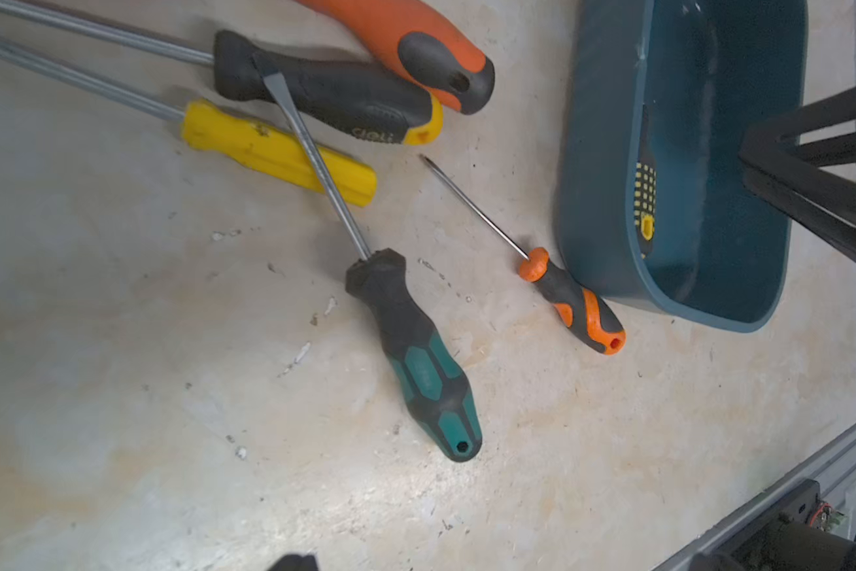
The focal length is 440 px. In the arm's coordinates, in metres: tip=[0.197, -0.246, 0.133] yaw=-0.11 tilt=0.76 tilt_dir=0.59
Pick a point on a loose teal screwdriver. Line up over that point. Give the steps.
Loose teal screwdriver: pixel (419, 349)
Where the gripper would land: (328, 436)
Gap right in the picture: about 0.029 m
Gap up in the picture: about 0.035 m
Picture right, in the arm's axes = (cos(yaw), sin(yaw)) = (cos(-0.11), sin(-0.11)) = (0.994, -0.110)
Picture up, in the arm's axes = (-sin(yaw), cos(yaw)) = (0.110, 0.994)
Move = gap right * picture right + gap up * picture up = 0.029 * (0.994, -0.110) + 0.035 * (0.110, 0.994) = (0.033, 0.032) m
New position = tip + move = (0.197, -0.246) + (0.033, 0.032) = (0.230, -0.214) m
Distance to move = sqrt(0.033^2 + 0.032^2) = 0.046 m
Lined up to begin with (within 0.02 m)? 0.046 >= 0.02, so no
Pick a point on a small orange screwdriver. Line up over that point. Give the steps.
Small orange screwdriver: pixel (577, 303)
Where the gripper would land: (328, 436)
Gap right in the picture: about 0.128 m
Gap up in the picture: about 0.053 m
Picture right, in the arm's axes = (cos(yaw), sin(yaw)) = (cos(-0.11), sin(-0.11)) = (0.994, -0.110)
Picture up, in the arm's axes = (-sin(yaw), cos(yaw)) = (0.110, 0.994)
Move = gap right * picture right + gap up * picture up = 0.128 * (0.994, -0.110) + 0.053 * (0.110, 0.994) = (0.133, 0.039) m
New position = tip + move = (0.197, -0.246) + (0.133, 0.039) = (0.330, -0.207) m
Distance to move = sqrt(0.133^2 + 0.039^2) = 0.139 m
Lined up to begin with (within 0.02 m)? 0.139 >= 0.02, so no
